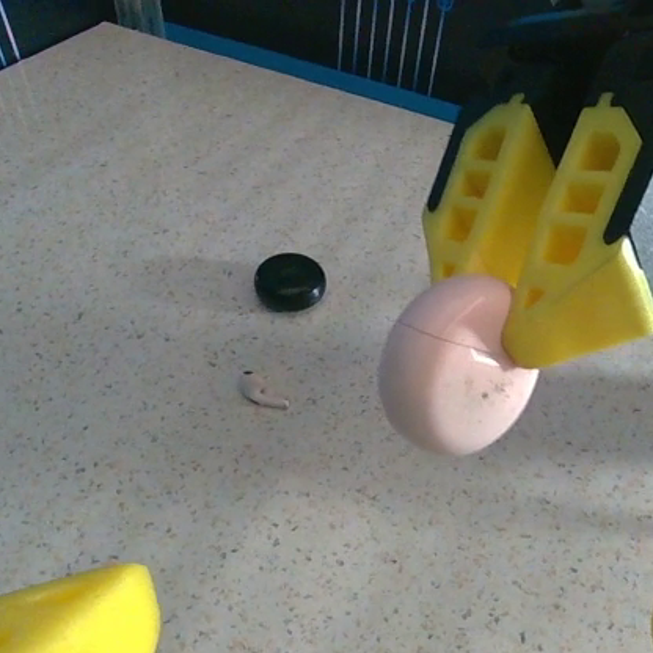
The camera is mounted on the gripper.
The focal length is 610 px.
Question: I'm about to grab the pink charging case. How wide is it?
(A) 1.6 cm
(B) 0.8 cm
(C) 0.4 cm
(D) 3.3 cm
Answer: (D)

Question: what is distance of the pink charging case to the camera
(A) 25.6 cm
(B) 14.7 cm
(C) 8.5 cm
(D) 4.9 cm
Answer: (B)

